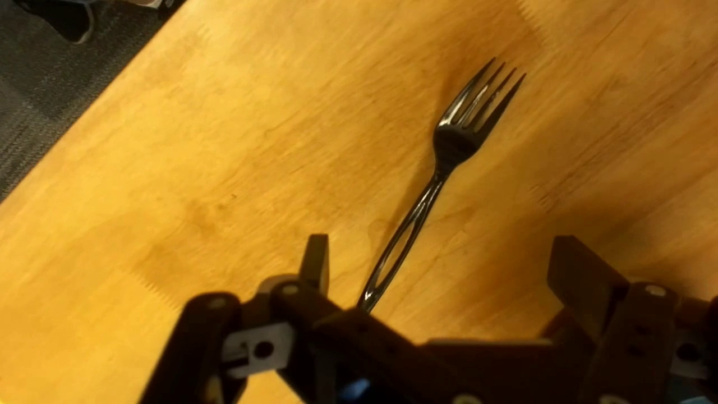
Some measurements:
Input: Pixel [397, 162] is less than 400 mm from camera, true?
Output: yes
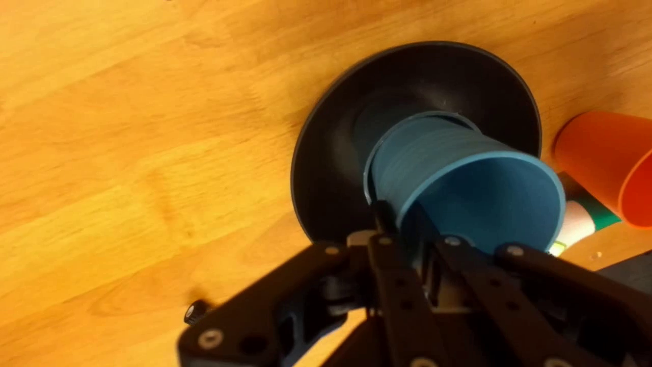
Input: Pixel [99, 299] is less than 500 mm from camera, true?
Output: yes
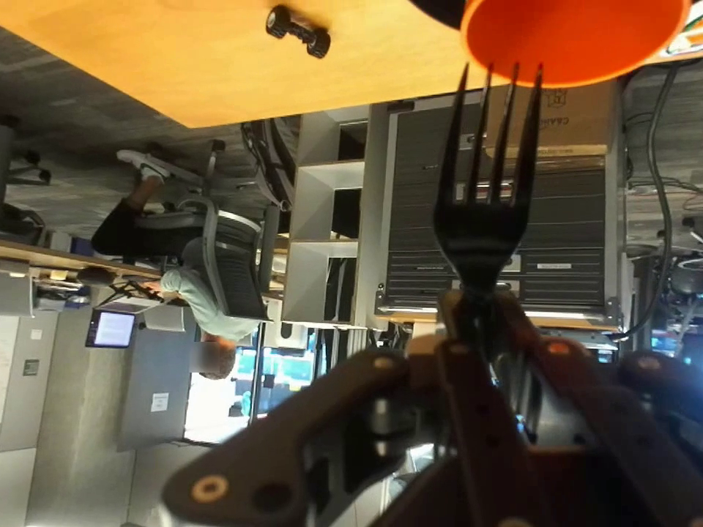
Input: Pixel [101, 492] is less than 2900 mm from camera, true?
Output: no
